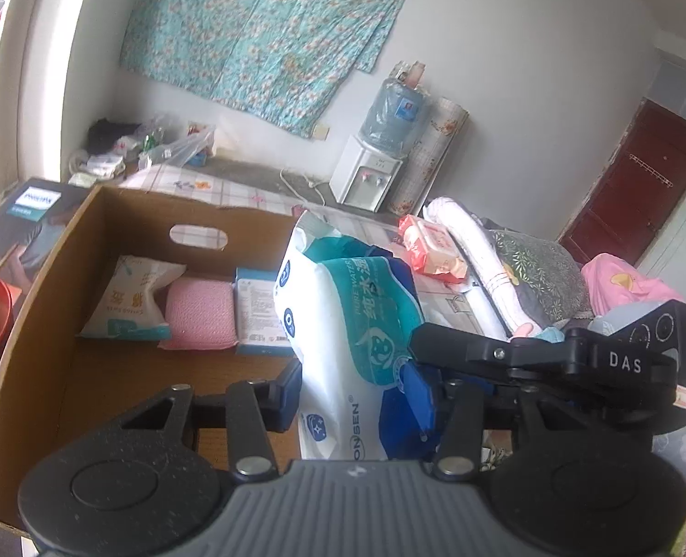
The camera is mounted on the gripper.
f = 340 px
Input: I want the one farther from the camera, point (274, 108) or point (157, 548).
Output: point (274, 108)
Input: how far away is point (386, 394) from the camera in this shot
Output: 12 centimeters
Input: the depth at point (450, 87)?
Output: 175 centimeters
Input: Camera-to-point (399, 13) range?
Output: 142 centimeters
